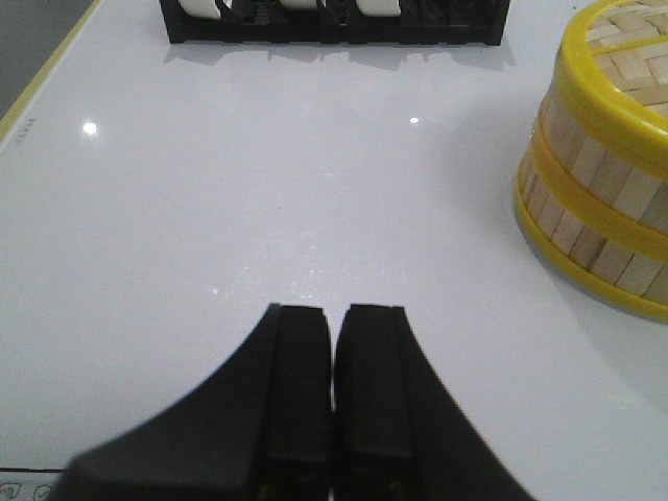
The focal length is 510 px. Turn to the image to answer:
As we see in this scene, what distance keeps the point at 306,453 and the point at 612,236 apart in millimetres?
324

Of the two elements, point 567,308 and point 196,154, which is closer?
point 567,308

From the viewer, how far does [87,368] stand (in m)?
0.341

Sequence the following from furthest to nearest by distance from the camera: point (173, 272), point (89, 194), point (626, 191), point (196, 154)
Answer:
point (196, 154), point (89, 194), point (173, 272), point (626, 191)

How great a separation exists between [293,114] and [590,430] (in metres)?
0.382

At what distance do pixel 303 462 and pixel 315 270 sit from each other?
0.320m

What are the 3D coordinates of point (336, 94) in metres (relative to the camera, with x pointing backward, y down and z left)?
(-0.558, -0.145, -0.002)

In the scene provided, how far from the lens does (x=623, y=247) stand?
1.111 ft

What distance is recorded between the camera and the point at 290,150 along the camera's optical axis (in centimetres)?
49.1

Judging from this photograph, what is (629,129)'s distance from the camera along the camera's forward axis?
293 mm

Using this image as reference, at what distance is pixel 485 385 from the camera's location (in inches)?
13.00

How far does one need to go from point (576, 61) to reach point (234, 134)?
0.313 metres

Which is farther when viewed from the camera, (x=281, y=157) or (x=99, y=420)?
(x=281, y=157)

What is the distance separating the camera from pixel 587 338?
0.352 m

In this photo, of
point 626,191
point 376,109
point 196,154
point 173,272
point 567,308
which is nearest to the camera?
point 626,191

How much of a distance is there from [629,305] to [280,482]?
356 mm

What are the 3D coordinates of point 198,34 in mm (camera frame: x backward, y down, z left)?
(-631, -236, 167)

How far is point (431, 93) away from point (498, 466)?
1.712 feet

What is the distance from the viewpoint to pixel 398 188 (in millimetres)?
455

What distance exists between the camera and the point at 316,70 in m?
0.591

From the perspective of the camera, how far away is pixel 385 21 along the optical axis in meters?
0.617

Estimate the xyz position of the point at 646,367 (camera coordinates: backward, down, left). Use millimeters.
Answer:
(-337, 92, -204)

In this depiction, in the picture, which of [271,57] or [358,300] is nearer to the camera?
[358,300]
